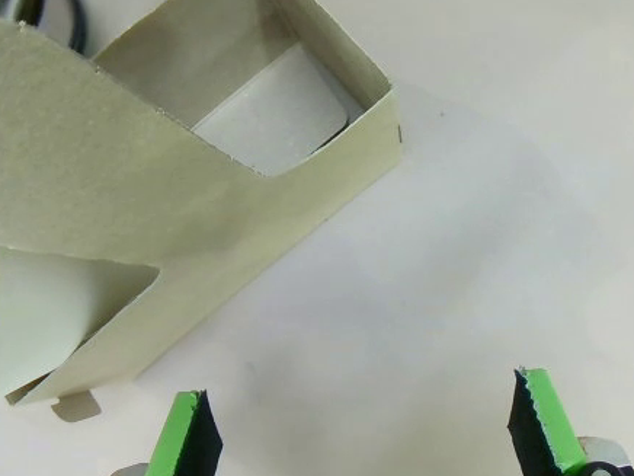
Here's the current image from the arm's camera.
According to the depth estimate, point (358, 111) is 25.1 centimeters from the camera.
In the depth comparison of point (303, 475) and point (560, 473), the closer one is point (560, 473).
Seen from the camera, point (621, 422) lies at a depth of 20.8 centimeters.
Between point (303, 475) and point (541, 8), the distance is 26.5 centimeters.
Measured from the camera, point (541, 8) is 24.0 centimeters away.
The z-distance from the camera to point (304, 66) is 25.9 centimeters.
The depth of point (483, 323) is 22.8 centimeters.
